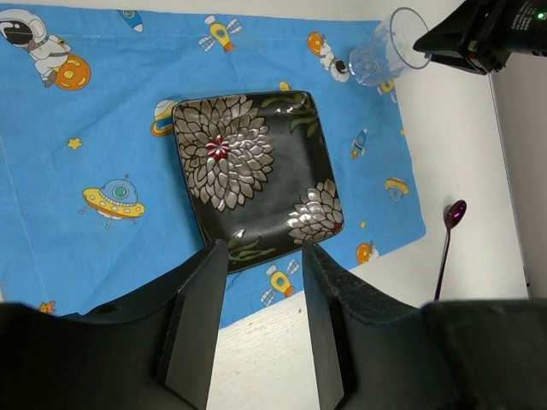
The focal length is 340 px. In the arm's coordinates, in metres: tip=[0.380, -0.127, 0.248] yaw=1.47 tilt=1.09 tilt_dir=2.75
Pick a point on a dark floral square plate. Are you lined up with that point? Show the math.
Dark floral square plate: at (257, 168)
Where the gripper would land if lowered vertically: (164, 249)
Offset right in the picture ≈ 0.105 m
Offset up in the picture ≈ 0.097 m
Picture right, in the arm's axes = (cos(yaw), sin(yaw)) = (cos(1.47), sin(1.47)) = (0.101, 0.995)
Picture up, in the arm's axes = (-sin(yaw), cos(yaw)) = (-0.995, 0.101)
Move = offset right × picture right + offset up × picture up = 0.105 × (0.101, 0.995) + 0.097 × (-0.995, 0.101) = (-0.086, 0.114) m
Goal = tip + move = (0.380, -0.127) + (-0.086, 0.114) = (0.294, -0.013) m
Length of the move = √((-0.086)² + 0.114²) = 0.143 m
Lined up (within 0.02 m)? 0.143 ≥ 0.02, so no
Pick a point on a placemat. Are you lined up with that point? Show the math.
Placemat: at (94, 80)
Where the gripper would land if lowered vertically: (164, 249)
Offset right in the picture ≈ -0.075 m
Offset up in the picture ≈ 0.166 m
Picture right, in the arm's axes = (cos(yaw), sin(yaw)) = (cos(1.47), sin(1.47)) = (0.101, 0.995)
Picture up, in the arm's axes = (-sin(yaw), cos(yaw)) = (-0.995, 0.101)
Move = offset right × picture right + offset up × picture up = -0.075 × (0.101, 0.995) + 0.166 × (-0.995, 0.101) = (-0.173, -0.058) m
Goal = tip + move = (0.380, -0.127) + (-0.173, -0.058) = (0.207, -0.185) m
Length of the move = √((-0.173)² + (-0.058)²) = 0.182 m
Lined up (within 0.02 m)? 0.182 ≥ 0.02, so no
